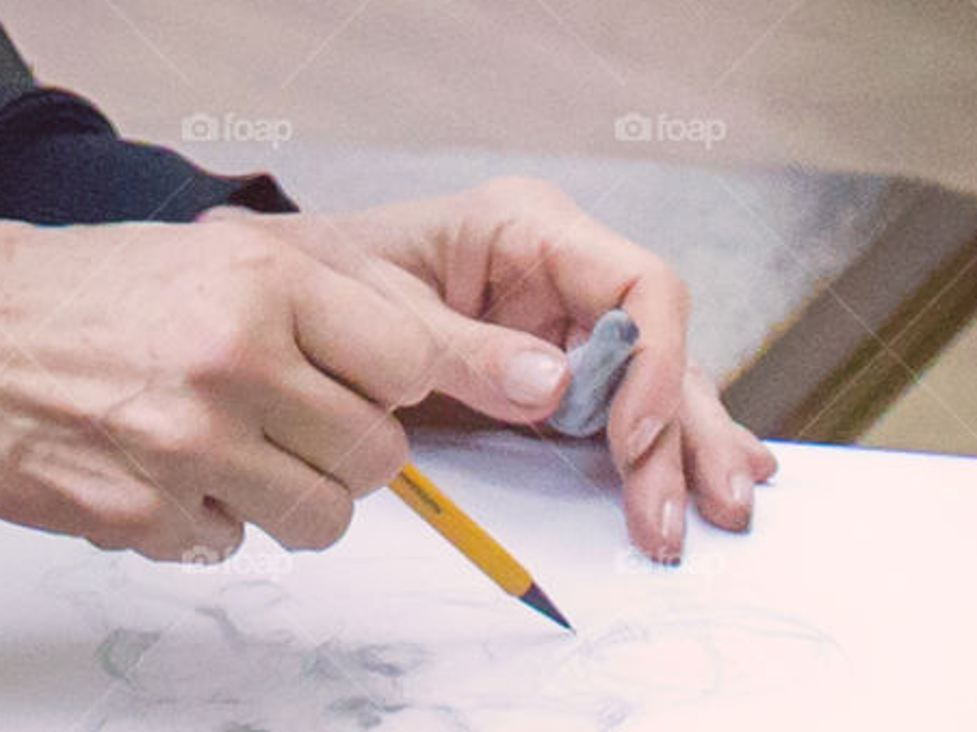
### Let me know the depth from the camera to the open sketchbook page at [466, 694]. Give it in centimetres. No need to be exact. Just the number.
67

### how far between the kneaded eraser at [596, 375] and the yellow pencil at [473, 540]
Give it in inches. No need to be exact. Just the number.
3

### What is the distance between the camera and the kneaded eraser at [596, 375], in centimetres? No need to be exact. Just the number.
75

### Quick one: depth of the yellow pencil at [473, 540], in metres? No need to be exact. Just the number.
0.69

